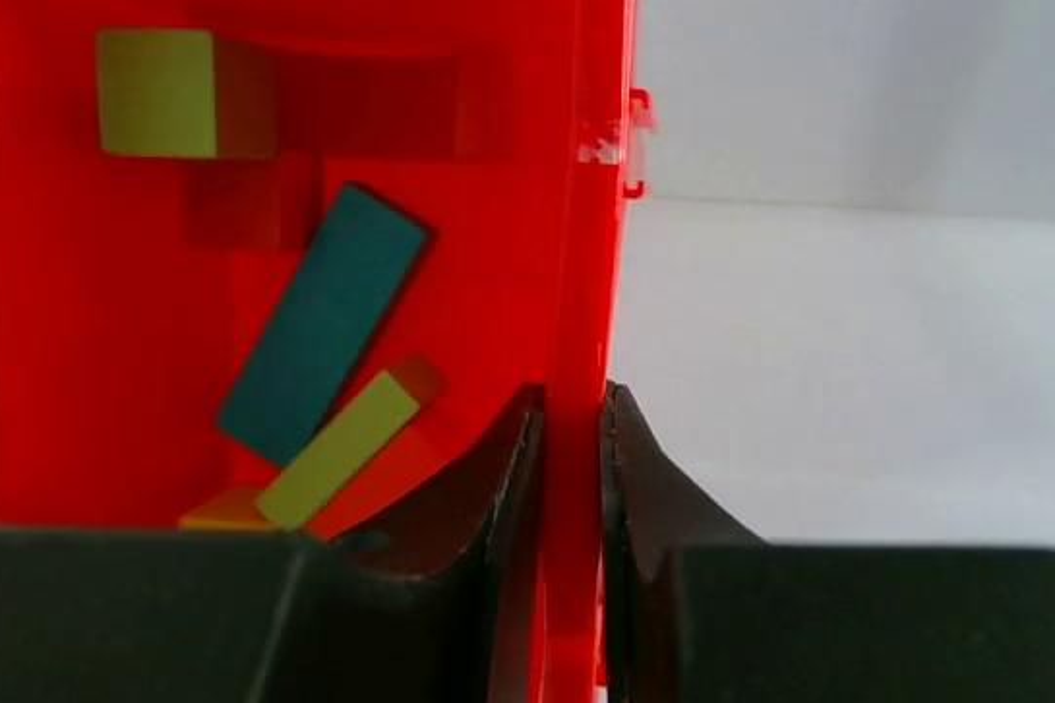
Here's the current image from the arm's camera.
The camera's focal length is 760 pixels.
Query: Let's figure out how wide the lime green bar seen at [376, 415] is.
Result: 13 mm.
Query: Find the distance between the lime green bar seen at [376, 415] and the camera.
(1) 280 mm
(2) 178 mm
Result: (2)
